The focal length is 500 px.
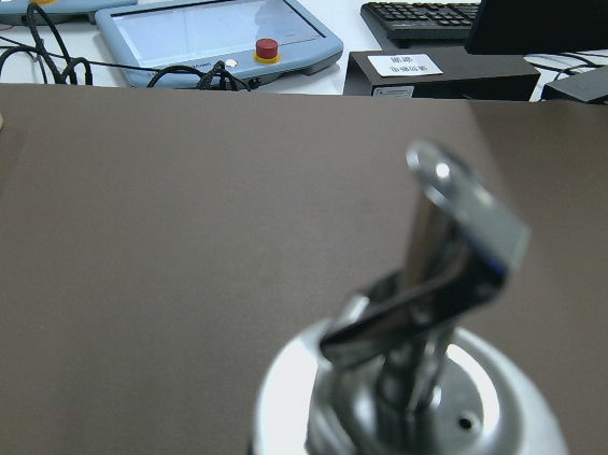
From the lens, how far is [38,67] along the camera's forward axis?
650 millimetres

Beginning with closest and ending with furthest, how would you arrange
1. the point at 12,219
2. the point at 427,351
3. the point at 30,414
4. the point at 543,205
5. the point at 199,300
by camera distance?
the point at 427,351 < the point at 30,414 < the point at 199,300 < the point at 12,219 < the point at 543,205

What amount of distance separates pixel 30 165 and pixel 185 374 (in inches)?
8.22

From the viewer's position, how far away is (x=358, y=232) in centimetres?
34.4

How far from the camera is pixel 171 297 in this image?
293 mm

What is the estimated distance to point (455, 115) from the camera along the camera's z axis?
1.511 ft

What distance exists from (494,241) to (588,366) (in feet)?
0.701

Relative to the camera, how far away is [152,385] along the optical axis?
25.4 centimetres

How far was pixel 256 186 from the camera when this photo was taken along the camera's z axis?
1.209 feet

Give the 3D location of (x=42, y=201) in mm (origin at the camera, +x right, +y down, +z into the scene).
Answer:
(-176, -17, 338)

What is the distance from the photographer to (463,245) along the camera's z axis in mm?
126

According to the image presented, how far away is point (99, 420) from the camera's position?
0.787ft

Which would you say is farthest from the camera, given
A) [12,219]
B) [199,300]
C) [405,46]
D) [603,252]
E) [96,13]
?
[405,46]

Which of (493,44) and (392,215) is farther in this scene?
(493,44)

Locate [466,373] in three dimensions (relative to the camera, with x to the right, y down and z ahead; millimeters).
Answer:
(58, 52, 176)

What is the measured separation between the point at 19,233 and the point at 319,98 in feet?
0.888

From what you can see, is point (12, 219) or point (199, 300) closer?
point (199, 300)

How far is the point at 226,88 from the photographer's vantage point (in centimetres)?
54.2

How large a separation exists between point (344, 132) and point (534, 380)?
9.58 inches

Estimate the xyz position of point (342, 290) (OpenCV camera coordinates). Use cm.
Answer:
(2.4, 3.9, 30.7)

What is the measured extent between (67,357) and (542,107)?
1.512 ft

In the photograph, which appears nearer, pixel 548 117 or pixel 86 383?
pixel 86 383

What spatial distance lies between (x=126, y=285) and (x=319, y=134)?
8.09 inches
